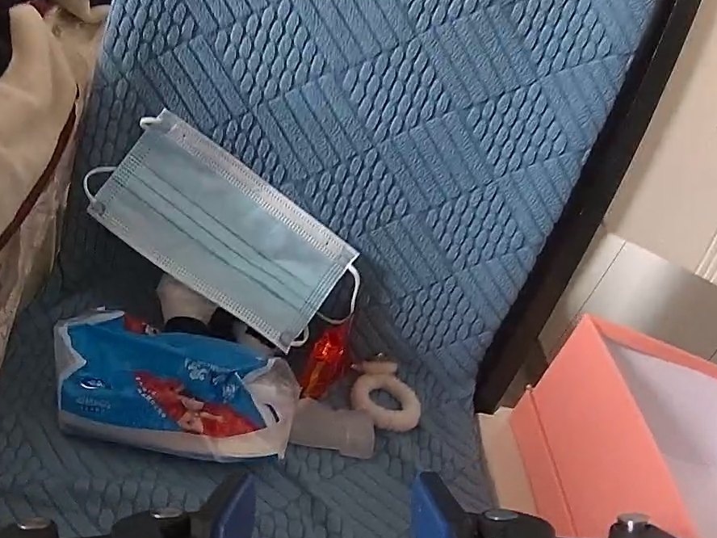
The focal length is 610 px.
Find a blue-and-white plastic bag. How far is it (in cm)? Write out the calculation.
Position in the image: (132, 383)
Opposite edges: (158, 451), (183, 334)
Apparent span = √((183 - 158)² + (451 - 334)²) = 120 px
True span ≈ 7.2 cm
Distance = focal length × true span / apparent span = 610 × 7.2 / 120 = 36.6 cm
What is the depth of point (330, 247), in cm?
44.4
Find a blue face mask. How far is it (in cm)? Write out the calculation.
Position in the image: (181, 201)
Opposite edges: (124, 159), (321, 302)
Apparent span = √((321 - 124)² + (302 - 159)²) = 243 px
True span ≈ 17.9 cm
Distance = focal length × true span / apparent span = 610 × 17.9 / 243 = 44.9 cm
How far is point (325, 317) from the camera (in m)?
0.461
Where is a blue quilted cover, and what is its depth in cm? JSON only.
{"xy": [405, 26], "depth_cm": 36.7}
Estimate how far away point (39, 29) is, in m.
0.340
